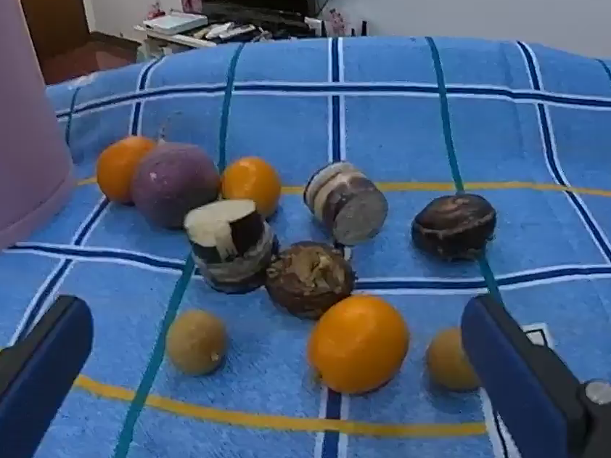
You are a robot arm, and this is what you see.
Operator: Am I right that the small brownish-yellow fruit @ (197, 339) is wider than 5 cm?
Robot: No.
